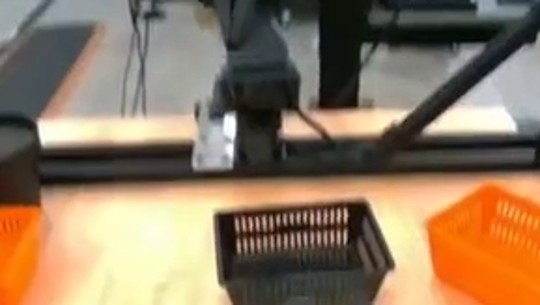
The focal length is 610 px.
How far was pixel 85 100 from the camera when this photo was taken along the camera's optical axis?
3010mm

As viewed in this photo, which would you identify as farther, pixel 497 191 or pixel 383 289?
pixel 497 191

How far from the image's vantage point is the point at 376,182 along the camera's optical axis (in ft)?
2.457

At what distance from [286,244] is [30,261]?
0.840 feet

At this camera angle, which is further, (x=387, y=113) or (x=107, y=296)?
(x=387, y=113)

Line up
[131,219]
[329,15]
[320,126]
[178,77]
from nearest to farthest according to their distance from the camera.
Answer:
[131,219]
[320,126]
[329,15]
[178,77]

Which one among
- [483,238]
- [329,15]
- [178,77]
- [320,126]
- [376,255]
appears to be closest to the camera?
[376,255]

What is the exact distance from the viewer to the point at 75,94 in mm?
3074

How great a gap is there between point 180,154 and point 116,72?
265.2 cm

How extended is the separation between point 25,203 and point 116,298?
0.164 m

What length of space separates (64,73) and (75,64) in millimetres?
108

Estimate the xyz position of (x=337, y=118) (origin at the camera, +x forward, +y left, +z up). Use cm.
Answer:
(89.1, -9.7, 4.7)

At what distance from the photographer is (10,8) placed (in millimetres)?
4314

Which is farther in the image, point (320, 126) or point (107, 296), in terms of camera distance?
point (320, 126)

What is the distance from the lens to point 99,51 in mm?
3553

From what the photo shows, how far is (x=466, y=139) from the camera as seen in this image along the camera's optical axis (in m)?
0.809

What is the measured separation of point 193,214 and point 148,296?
0.138 m

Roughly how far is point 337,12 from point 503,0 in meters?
0.302

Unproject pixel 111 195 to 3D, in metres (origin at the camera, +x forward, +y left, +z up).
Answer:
(0.732, 0.193, -0.053)

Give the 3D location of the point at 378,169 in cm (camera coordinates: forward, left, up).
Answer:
(76.1, -13.5, -2.2)

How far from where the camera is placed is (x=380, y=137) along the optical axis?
0.751m

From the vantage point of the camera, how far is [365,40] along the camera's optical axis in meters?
1.096

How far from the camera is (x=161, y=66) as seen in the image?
3.227 metres
